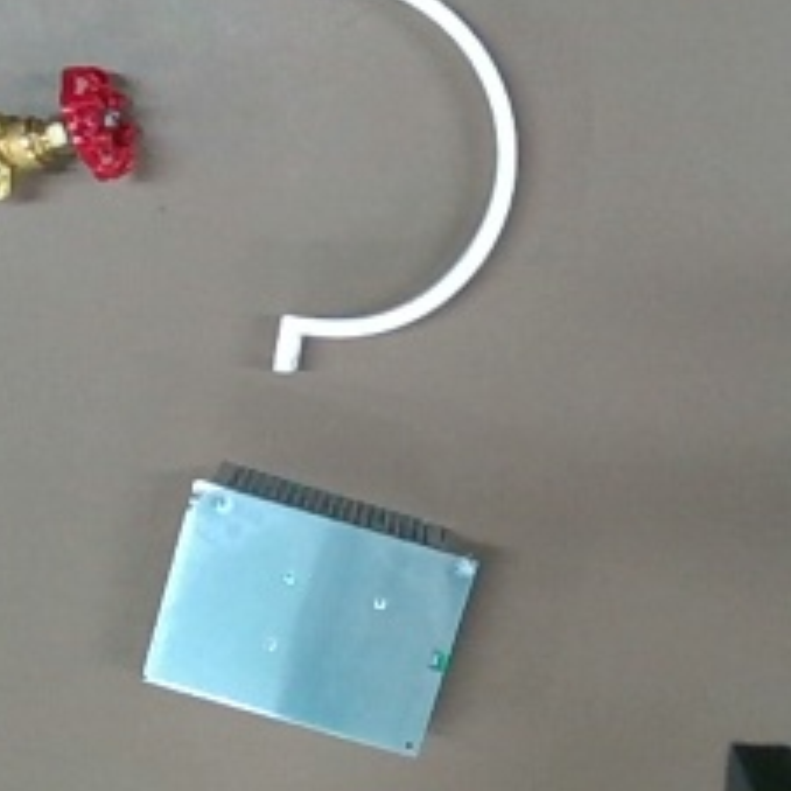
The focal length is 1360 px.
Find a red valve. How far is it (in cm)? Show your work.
Position in the image: (92, 99)
Edge pixels: (83, 67), (114, 175)
Size in the image = √((114 − 83)² + (175 − 67)²) = 112 px
Actual size ≈ 4.8 cm
Depth = focal length × actual size / size in the image = 1360 × 4.8 / 112 = 58.3 cm
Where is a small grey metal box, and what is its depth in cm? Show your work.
Position in the image: (309, 614)
Edge pixels: (173, 568), (448, 648)
Size in the image = √((448 − 173)² + (648 − 568)²) = 286 px
Actual size ≈ 12.8 cm
Depth = focal length × actual size / size in the image = 1360 × 12.8 / 286 = 60.9 cm
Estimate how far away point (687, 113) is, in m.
0.604
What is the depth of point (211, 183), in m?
0.615
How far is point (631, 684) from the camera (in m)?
0.644
